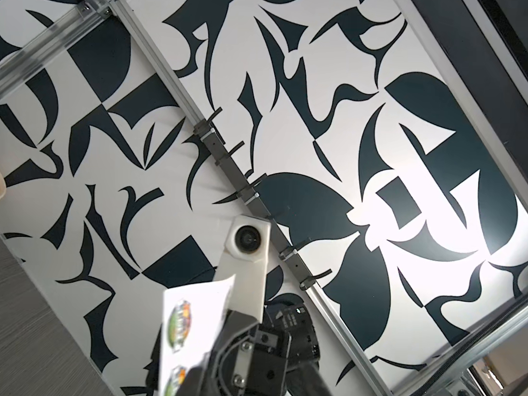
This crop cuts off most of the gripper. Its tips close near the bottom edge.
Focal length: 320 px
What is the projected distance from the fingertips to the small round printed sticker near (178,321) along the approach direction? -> About 46 mm, forward only.
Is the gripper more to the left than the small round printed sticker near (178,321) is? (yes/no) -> No
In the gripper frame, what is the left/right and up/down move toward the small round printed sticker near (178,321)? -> It's 31 mm left and 24 mm down.
